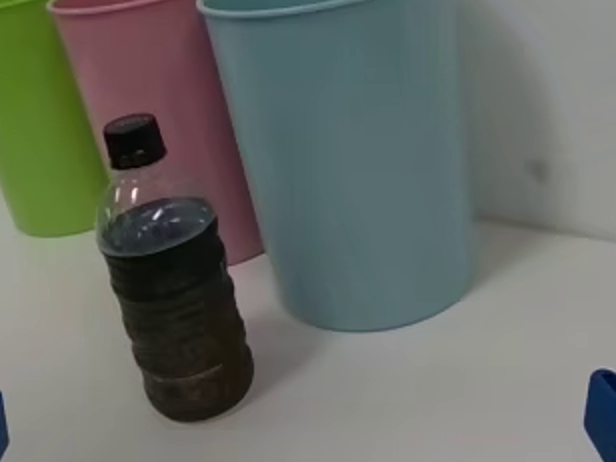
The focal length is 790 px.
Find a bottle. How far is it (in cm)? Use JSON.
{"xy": [165, 257], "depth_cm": 42.3}
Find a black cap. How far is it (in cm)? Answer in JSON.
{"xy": [139, 141], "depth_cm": 41.8}
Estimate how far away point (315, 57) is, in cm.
44.2
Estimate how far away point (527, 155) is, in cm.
58.1
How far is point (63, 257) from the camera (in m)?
0.705
